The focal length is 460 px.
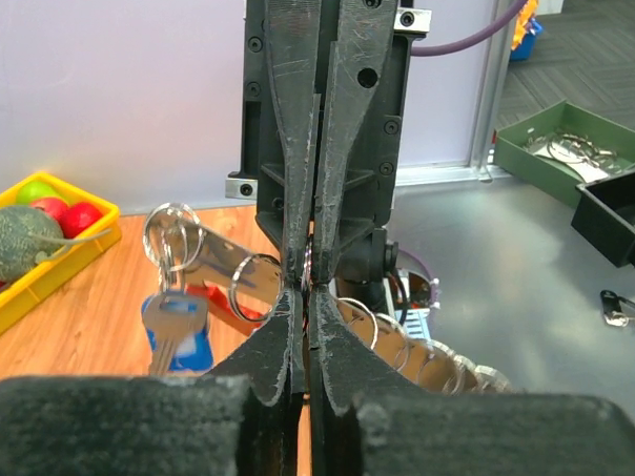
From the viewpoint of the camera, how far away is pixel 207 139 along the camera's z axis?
2.701ft

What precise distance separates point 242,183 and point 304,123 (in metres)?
0.064

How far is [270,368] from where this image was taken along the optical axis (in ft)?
0.266

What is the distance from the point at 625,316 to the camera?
602mm

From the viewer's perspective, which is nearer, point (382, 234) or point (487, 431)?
point (487, 431)

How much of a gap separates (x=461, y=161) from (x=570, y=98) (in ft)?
7.373

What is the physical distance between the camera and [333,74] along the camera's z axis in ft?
0.542

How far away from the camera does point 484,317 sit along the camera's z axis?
2.044 ft

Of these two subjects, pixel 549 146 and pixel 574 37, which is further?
pixel 574 37

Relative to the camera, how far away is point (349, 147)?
15.6 centimetres

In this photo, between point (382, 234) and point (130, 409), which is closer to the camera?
point (130, 409)

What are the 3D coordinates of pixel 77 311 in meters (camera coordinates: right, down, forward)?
(-0.368, 0.113, 0.686)

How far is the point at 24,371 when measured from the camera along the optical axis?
0.615 meters

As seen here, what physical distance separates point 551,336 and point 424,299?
6.63 inches

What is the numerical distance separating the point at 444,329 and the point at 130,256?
0.519 meters

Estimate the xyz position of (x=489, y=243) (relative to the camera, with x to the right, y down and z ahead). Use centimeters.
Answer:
(27.2, 0.8, 72.4)

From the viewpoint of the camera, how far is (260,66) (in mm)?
189

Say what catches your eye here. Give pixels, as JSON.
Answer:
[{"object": "keyring", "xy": [255, 289]}, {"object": "blue-headed key", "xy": [177, 336]}]
